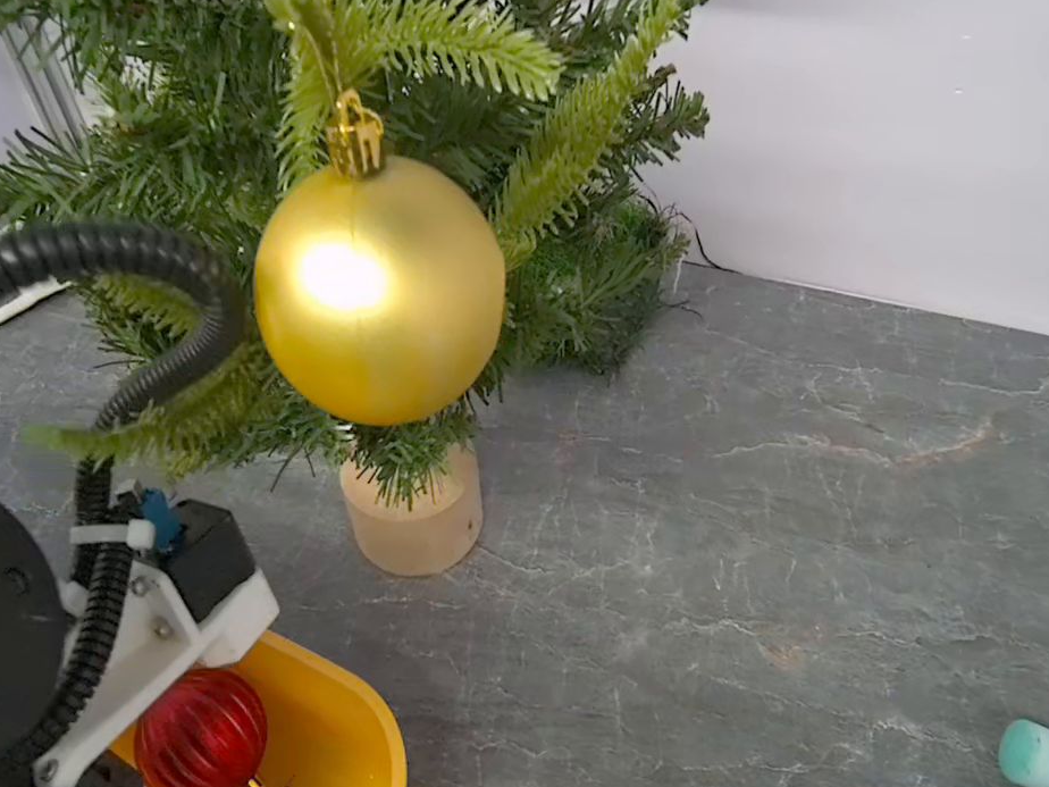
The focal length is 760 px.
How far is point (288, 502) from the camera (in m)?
0.480
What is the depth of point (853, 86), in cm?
50.1
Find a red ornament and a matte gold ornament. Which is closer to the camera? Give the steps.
Red ornament: at (204, 729), depth ≈ 31.0 cm
Matte gold ornament: at (378, 266), depth ≈ 15.7 cm
Compare the depths: 15.7 < 31.0
Closer: matte gold ornament
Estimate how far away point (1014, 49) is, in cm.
44.6
